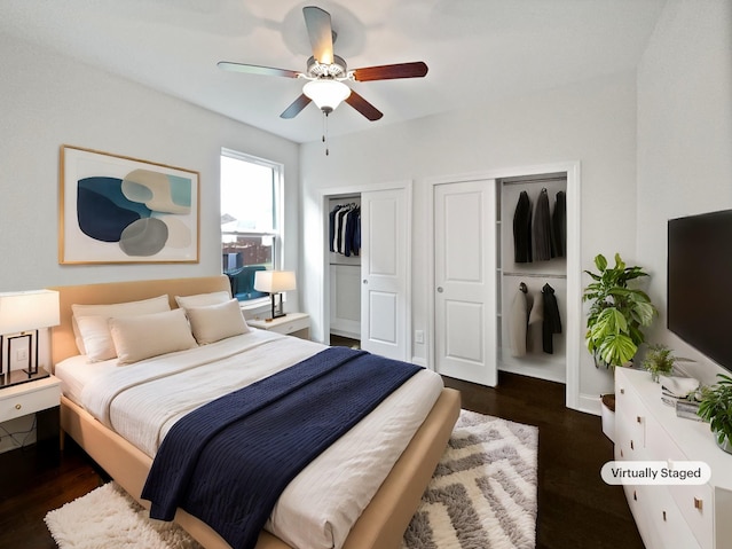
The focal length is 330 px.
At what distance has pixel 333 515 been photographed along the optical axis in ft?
3.44

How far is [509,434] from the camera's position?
2318 millimetres

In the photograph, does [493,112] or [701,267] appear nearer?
[701,267]

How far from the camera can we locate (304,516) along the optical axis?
1059mm

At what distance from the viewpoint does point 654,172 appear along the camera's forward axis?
2144 mm

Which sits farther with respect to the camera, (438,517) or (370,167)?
(370,167)

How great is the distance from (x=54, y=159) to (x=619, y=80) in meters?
4.26

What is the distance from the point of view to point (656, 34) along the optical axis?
6.74ft

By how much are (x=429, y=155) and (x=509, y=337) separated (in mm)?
2133

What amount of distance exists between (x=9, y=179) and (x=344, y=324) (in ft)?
12.4

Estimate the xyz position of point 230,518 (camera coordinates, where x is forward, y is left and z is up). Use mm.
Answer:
(1164, 483, -873)

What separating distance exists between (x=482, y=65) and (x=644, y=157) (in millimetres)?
1347

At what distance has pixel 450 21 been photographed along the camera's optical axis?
1.98 m

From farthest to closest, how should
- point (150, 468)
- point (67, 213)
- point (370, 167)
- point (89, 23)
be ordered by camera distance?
1. point (370, 167)
2. point (67, 213)
3. point (89, 23)
4. point (150, 468)

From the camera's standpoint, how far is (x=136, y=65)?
8.09ft

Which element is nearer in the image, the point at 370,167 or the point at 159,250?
the point at 159,250

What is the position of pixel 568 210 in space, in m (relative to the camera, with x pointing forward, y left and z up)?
(2.76, -1.72, 0.55)

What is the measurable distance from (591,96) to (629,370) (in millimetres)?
2193

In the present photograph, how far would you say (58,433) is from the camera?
2096 millimetres

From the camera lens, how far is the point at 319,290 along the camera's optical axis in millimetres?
4228

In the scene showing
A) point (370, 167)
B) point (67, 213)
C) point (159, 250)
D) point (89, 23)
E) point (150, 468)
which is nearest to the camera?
point (150, 468)

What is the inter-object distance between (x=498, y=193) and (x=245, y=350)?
9.51 ft

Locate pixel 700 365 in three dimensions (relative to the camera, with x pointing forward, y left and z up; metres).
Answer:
(1.59, -1.64, -0.44)
